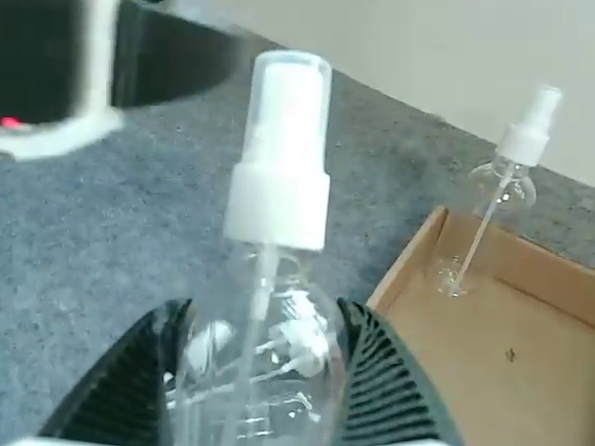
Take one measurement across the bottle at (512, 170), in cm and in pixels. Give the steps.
Physical span ≈ 14.7 cm
Edges: (441, 292), (559, 90)
Span in the image = √((559 - 441)² + (292 - 90)²) = 234 px
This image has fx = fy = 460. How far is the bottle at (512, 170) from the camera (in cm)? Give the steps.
Distance from the camera = focal length · physical span / span in the image = 460 · 14.7 / 234 = 28.9 cm
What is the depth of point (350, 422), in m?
0.09
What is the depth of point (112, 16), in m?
0.10
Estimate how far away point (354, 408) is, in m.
0.09
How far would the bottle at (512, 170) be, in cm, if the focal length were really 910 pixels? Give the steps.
Distance from the camera = focal length · physical span / span in the image = 910 · 14.7 / 234 = 57.2 cm
